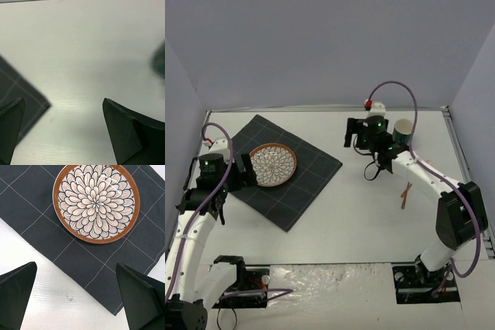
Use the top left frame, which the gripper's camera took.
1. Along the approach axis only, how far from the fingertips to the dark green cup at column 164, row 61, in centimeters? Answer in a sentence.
Ignoring sideways offset, the dark green cup at column 164, row 61 is ahead of the fingertips along the gripper's axis by 9.5 cm.
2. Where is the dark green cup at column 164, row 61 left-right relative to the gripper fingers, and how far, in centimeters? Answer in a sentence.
Centering the tool tip on the dark green cup at column 164, row 61 calls for a sideways translation of 17.3 cm to the right.
